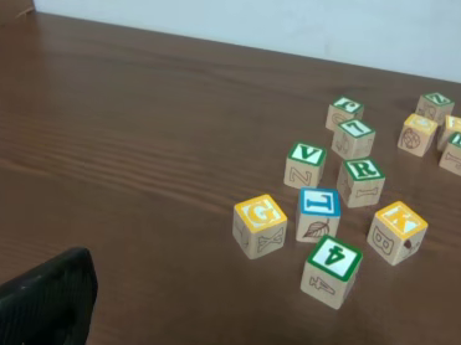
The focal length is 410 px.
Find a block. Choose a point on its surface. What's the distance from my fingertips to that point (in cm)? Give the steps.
Where the fingertips would meet: pixel (281, 272), depth ~ 9.5 cm
Block: pixel (334, 259), depth ~ 26.9 cm
Ahead = object depth - fingertip depth = 26.9 - 9.5 = 17.4 cm
Right of the fingertips ~ 3.4 cm
Down from the fingertips ~ 5.3 cm
Distance = sqrt(ahead**2 + right**2 + down**2) = sqrt(17.4**2 + 3.4**2 + 5.3**2) = 18.5 cm
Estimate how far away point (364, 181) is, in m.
0.340
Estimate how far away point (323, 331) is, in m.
0.258
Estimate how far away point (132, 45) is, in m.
0.602
